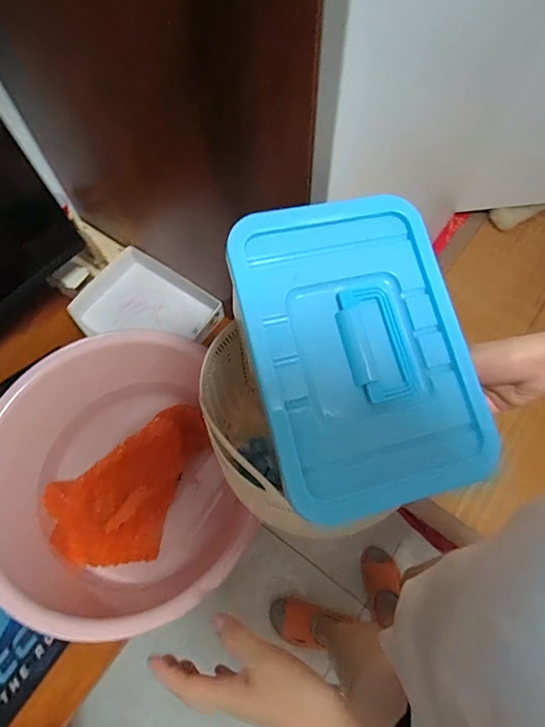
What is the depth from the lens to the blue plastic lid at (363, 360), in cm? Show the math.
Opposite edges: (309, 205), (394, 510)
True span across the view ≈ 22.4 cm
Span in the image = √((394 - 309)² + (510 - 205)²) = 317 px
Focal length ≈ 430 px
Depth = focal length · true span / span in the image = 430 · 22.4 / 317 = 30.4 cm
